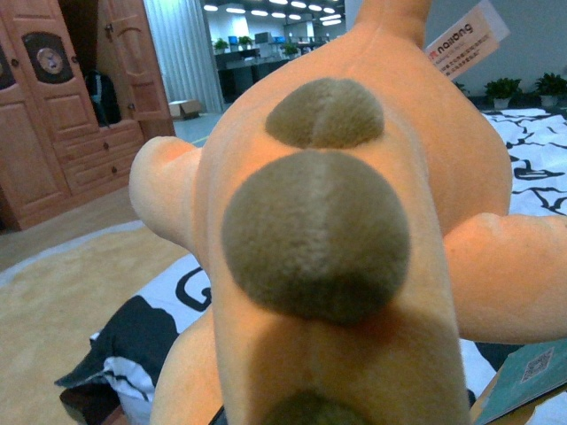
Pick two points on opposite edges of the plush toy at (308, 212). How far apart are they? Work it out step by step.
True size: about 13.5 cm
Opposite edges: (139, 214), (507, 211)
Apparent size = sqrt((507 - 139)^2 + (214 - 211)^2) = 368 px
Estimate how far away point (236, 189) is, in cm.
6.2
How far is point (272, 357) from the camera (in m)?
0.056
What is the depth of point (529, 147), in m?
0.845
